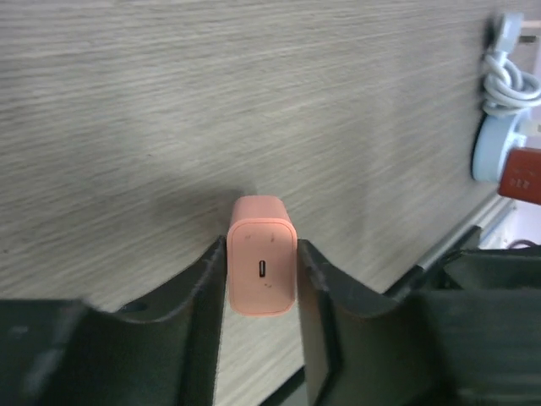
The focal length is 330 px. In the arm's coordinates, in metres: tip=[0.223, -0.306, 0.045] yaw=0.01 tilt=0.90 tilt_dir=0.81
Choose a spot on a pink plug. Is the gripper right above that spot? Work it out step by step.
Pink plug: at (262, 269)
Going straight down, the gripper lands at: (221, 226)
Gap right in the picture: about -0.011 m, after correcting for the viewing angle (in raw pixels, the point is right of the landing spot)
Gap up in the picture: about -0.003 m
Picture right, in the arm's axes = (cos(yaw), sin(yaw)) = (cos(0.01), sin(0.01)) = (1.000, 0.010)
Picture up, in the arm's axes = (-sin(yaw), cos(yaw)) = (-0.010, 1.000)
Move = gap right * picture right + gap up * picture up = -0.011 * (1.000, 0.010) + (-0.003) * (-0.010, 1.000) = (-0.011, -0.003) m
Goal = tip + move = (0.223, -0.306) + (-0.011, -0.003) = (0.212, -0.309) m
Distance to move = sqrt((-0.011)^2 + (-0.003)^2) = 0.011 m
Lined up (within 0.02 m)? 0.011 < 0.02, so yes
